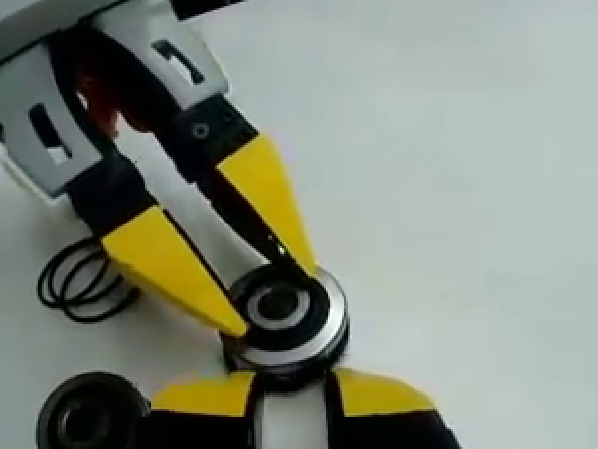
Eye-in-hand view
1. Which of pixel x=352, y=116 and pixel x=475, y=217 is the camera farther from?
pixel x=352, y=116
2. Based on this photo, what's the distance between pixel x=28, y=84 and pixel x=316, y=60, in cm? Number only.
25.1
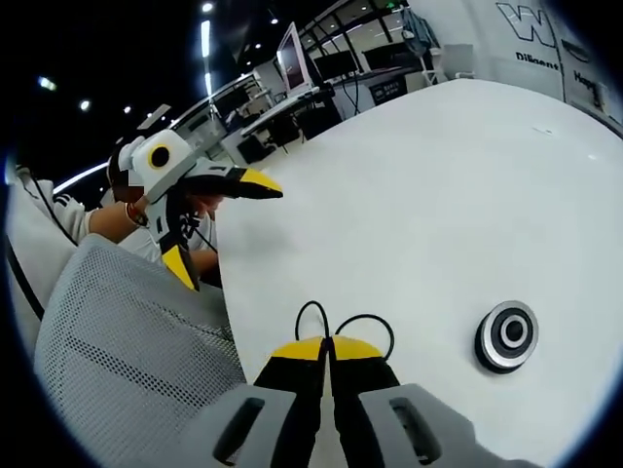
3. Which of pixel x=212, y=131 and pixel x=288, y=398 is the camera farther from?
pixel x=212, y=131
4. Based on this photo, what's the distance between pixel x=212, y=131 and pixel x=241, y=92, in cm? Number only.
224.4
